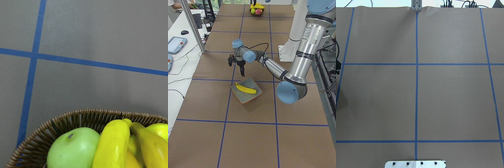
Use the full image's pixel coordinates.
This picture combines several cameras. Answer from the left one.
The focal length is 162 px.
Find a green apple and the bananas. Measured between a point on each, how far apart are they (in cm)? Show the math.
Green apple: at (73, 147), depth ≈ 19.3 cm
Bananas: at (113, 143), depth ≈ 17.3 cm
Difference in the image plane ≈ 4.9 cm
Depth difference = 19.3 − 17.3 = 2.0 cm
Distance = √(difference in the image plane² + depth difference²) = √(4.9² + 2.0²) = 5.3 cm
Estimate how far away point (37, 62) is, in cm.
27.2
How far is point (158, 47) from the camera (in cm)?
36.1
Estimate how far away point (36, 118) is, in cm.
25.2
